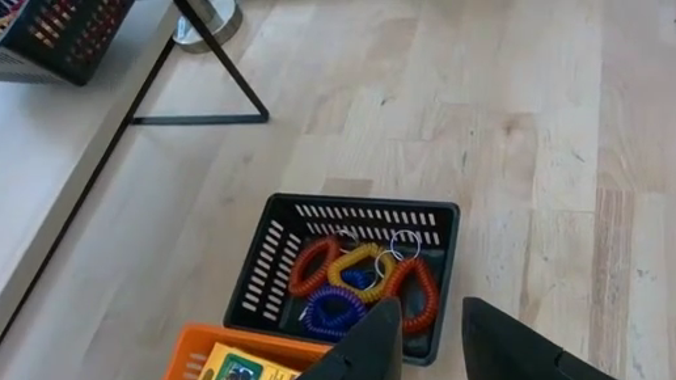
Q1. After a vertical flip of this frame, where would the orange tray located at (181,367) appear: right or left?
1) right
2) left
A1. 2) left

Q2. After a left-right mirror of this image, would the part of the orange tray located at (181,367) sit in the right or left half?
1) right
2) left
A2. 1) right

